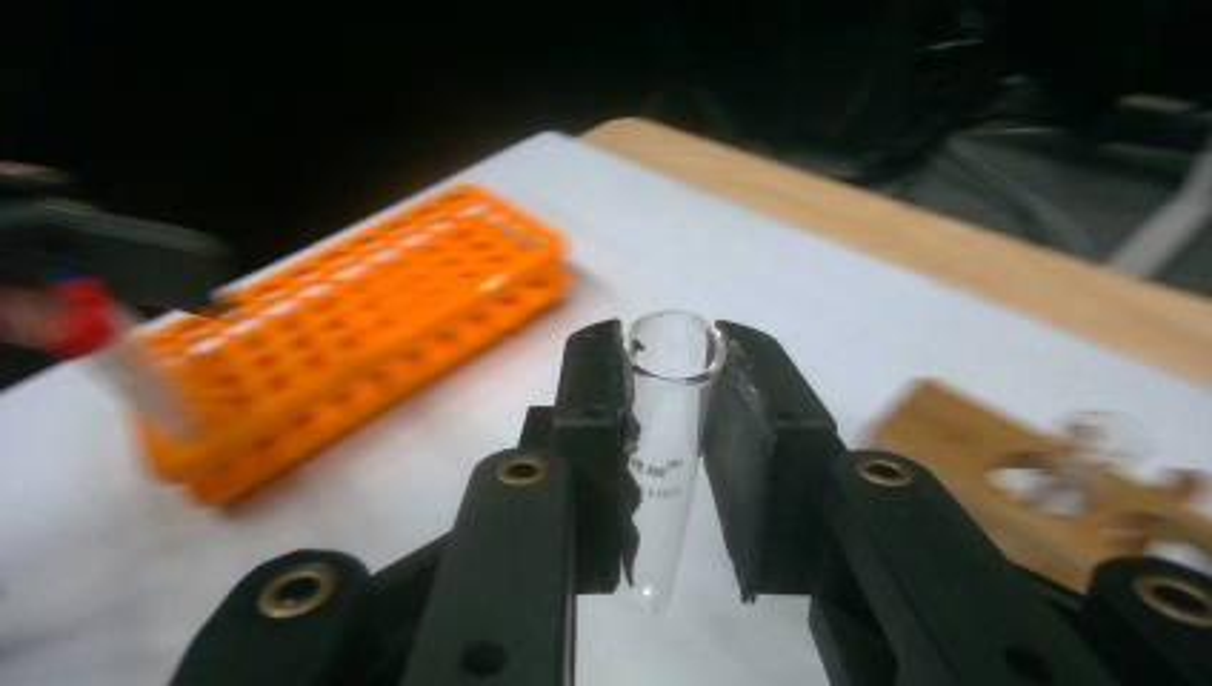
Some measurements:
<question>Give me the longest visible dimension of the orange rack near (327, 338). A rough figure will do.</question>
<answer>237 mm</answer>
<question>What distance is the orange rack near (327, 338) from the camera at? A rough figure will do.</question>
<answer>335 mm</answer>
